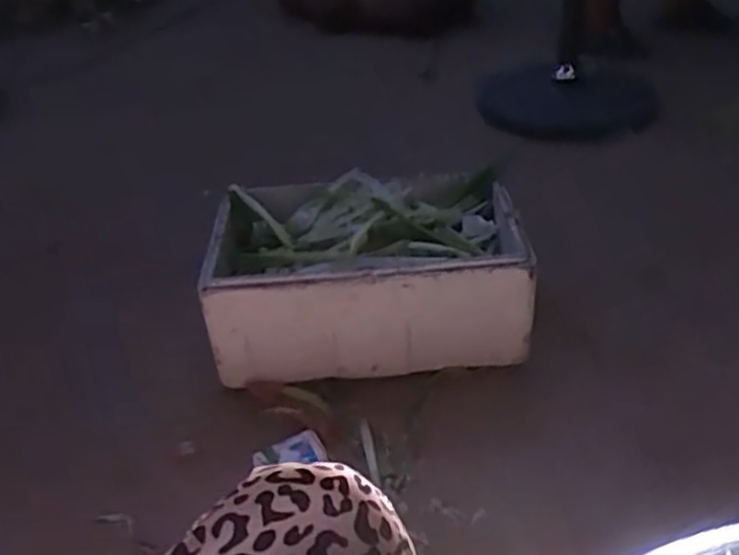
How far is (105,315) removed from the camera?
1787 millimetres

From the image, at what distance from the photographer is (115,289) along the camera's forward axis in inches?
71.15

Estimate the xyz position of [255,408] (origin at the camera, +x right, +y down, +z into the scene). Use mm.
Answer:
(-167, 192, 1070)

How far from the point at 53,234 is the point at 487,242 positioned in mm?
970

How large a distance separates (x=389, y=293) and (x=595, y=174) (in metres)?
0.728

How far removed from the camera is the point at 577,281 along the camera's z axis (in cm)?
126.0

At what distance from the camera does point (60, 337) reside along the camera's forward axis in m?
1.719

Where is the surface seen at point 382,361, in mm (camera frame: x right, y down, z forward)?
(21, 131, 1135)

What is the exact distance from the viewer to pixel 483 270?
41.71 inches

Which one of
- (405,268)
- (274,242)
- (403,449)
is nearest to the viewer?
(403,449)

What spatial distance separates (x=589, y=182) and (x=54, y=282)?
3.971 ft

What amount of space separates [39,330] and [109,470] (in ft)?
2.649

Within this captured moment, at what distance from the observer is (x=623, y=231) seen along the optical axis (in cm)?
140.3

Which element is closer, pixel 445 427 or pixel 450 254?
pixel 445 427

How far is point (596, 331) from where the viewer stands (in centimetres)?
122.8

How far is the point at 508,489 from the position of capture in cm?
91.1

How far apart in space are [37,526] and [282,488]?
0.849 metres

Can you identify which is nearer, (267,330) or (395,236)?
(267,330)

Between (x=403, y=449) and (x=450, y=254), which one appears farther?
(x=450, y=254)

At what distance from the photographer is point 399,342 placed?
3.640 feet

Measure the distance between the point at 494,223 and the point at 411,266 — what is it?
276 mm

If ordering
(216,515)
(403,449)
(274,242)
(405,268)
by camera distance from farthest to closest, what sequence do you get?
(274,242) → (405,268) → (403,449) → (216,515)

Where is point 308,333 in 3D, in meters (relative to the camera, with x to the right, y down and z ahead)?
(-0.090, 0.082, 1.079)
